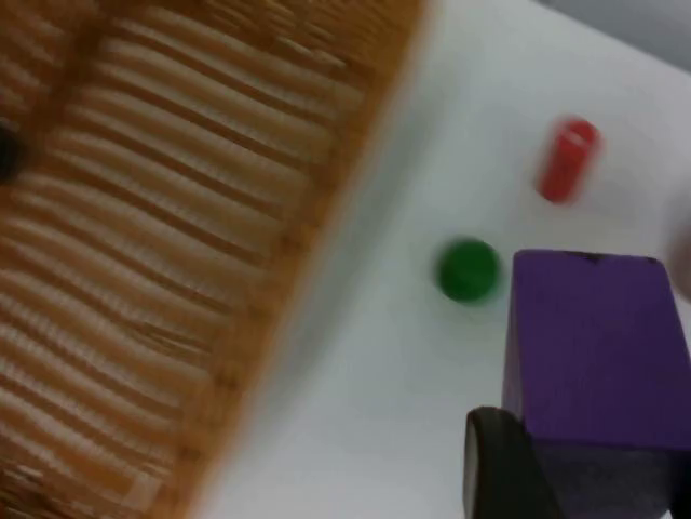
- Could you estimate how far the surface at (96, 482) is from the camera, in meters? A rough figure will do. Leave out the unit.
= 0.42
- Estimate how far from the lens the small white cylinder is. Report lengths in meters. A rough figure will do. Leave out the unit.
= small white cylinder not visible
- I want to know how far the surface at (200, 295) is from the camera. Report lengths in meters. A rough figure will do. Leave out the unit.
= 0.45
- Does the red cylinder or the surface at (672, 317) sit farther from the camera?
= red cylinder
